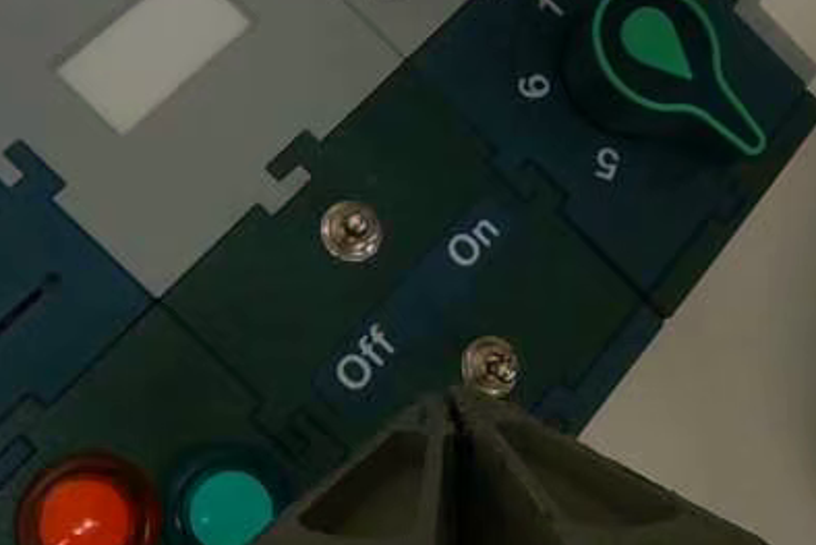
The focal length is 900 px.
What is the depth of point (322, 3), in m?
0.258
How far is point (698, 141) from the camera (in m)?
0.270
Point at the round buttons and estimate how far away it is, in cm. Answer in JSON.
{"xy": [83, 521], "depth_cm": 20.8}
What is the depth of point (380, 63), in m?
0.259
